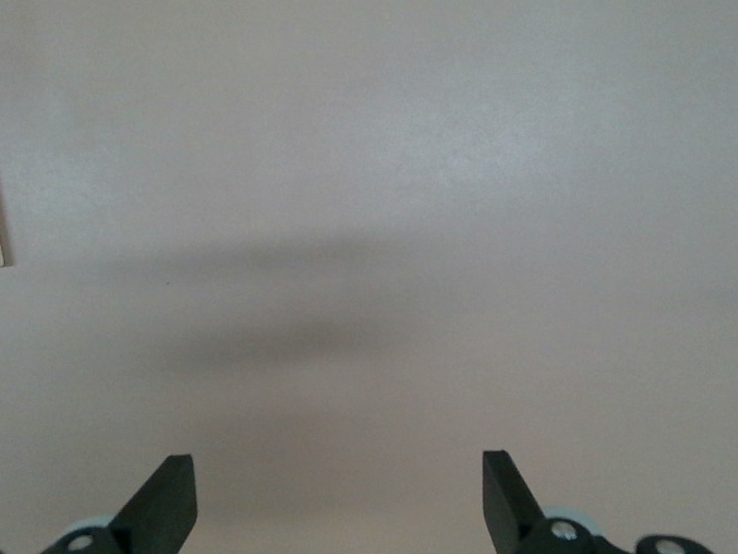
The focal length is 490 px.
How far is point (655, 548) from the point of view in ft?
0.314

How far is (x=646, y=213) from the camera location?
50.6 centimetres

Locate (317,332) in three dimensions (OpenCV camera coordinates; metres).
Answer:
(-0.058, 0.062, 0.548)

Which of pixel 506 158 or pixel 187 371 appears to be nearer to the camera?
pixel 506 158

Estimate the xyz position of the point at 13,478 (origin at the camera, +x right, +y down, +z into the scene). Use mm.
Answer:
(-440, 250, 600)

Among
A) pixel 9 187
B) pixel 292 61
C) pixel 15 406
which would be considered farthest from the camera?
pixel 15 406

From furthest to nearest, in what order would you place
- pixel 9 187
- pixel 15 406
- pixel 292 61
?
1. pixel 15 406
2. pixel 9 187
3. pixel 292 61

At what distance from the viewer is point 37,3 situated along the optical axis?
0.505 meters

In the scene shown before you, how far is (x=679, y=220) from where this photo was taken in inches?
19.90

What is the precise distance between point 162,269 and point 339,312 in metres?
0.205

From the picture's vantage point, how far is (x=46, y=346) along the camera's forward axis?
0.569 m

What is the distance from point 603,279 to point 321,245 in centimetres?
30.7

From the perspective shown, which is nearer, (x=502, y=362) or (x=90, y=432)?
(x=502, y=362)

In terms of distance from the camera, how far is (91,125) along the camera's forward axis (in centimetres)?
52.3

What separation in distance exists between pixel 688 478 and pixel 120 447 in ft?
2.198

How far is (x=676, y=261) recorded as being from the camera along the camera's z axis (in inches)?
20.18

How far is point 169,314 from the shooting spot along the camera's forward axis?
1.819 feet

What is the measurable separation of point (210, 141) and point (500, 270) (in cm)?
33.9

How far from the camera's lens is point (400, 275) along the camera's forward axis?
532mm

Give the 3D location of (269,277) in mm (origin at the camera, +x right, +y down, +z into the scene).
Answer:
(-110, 0, 541)

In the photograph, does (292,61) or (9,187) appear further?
(9,187)

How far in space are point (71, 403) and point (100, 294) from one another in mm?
141

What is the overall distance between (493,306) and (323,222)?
0.206 meters
